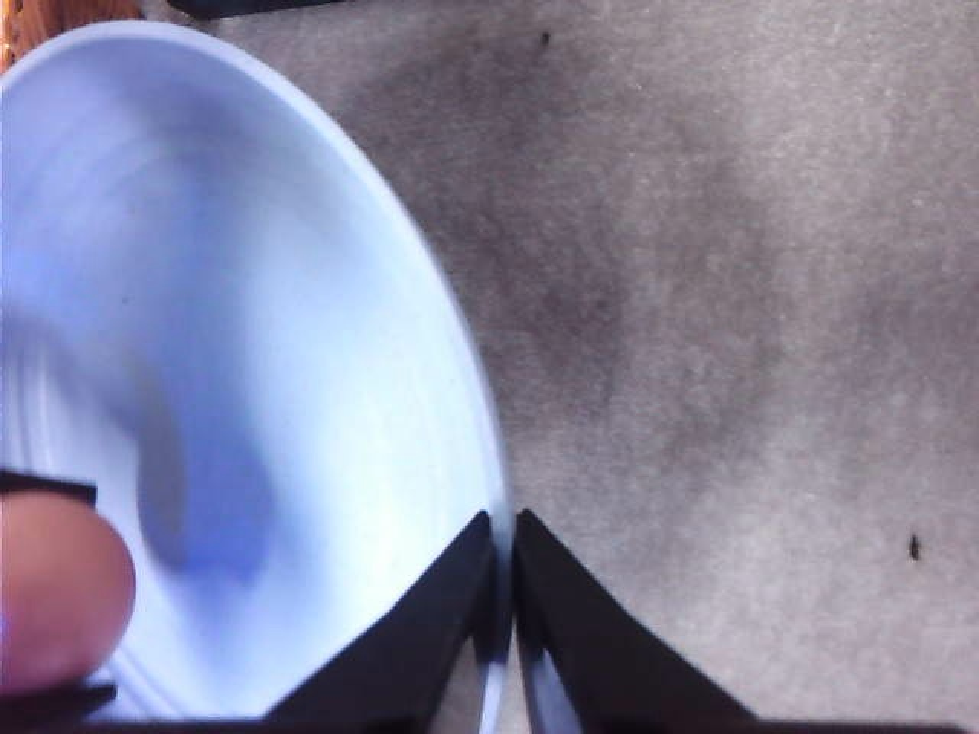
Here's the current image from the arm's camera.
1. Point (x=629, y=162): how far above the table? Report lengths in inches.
0.0
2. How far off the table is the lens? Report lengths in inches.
7.2
